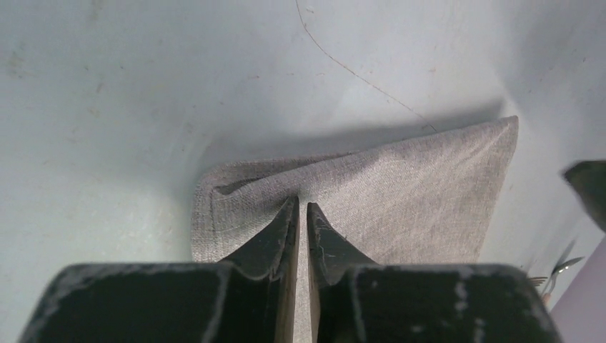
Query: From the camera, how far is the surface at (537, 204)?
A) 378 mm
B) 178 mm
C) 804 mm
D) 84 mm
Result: A
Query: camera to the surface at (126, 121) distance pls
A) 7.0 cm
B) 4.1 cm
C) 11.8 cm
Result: C
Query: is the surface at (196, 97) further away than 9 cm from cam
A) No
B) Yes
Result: B
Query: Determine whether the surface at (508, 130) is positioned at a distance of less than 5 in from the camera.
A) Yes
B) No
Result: B
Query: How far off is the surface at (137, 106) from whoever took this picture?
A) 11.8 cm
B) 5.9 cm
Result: A
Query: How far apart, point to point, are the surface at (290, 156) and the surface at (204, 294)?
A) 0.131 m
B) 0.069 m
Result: A
